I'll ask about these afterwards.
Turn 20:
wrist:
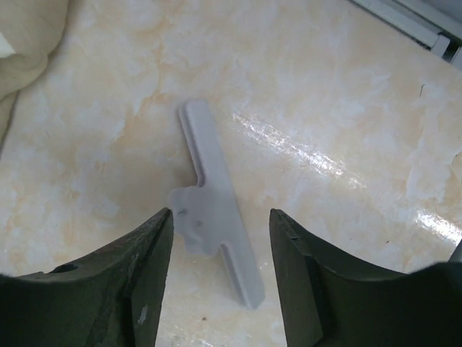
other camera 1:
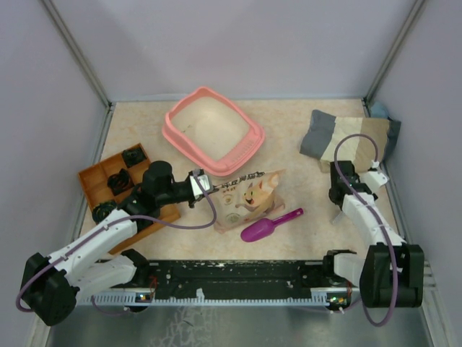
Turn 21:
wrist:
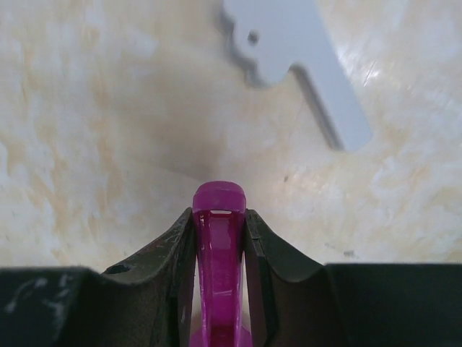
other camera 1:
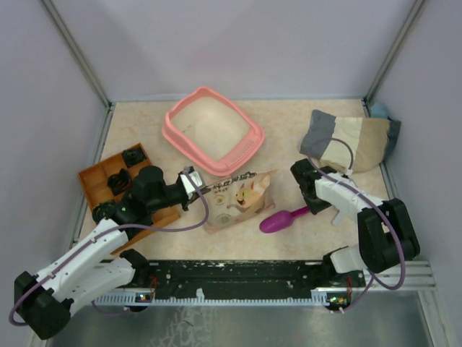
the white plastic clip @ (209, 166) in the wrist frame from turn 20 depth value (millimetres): 199
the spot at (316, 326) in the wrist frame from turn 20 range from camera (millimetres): 75
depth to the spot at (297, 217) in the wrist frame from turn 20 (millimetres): 205
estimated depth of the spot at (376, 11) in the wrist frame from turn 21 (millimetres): 138
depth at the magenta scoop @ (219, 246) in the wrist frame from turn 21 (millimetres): 135
